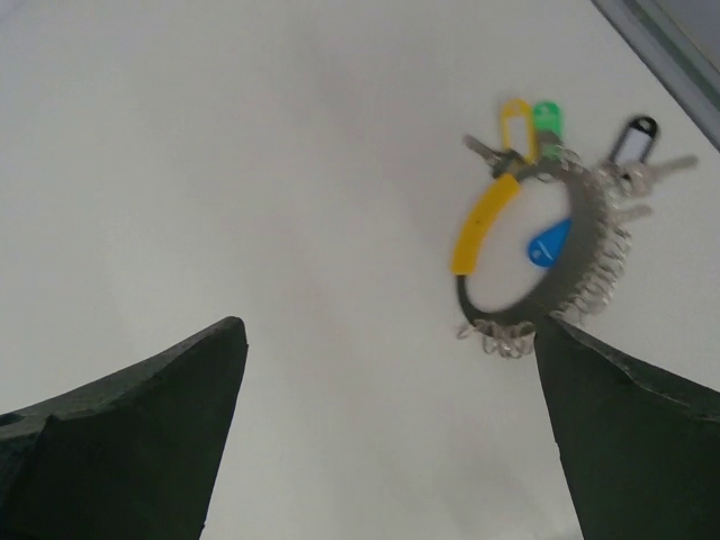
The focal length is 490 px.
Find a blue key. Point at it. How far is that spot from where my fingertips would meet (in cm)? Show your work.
Where the fingertips would meet: pixel (389, 326), depth: about 14.9 cm
Blue key: pixel (545, 246), depth: about 33.3 cm
Forward = object depth - fingertip depth = 33.3 - 14.9 = 18.4 cm
Right of the fingertips: about 10.4 cm
Down from the fingertips: about -3.3 cm
Straight-line distance = sqrt(forward^2 + right^2 + down^2) = sqrt(18.4^2 + 10.4^2 + (-3.3)^2) = 21.4 cm
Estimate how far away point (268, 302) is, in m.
0.381
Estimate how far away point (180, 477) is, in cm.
10.3
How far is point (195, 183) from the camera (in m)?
0.418
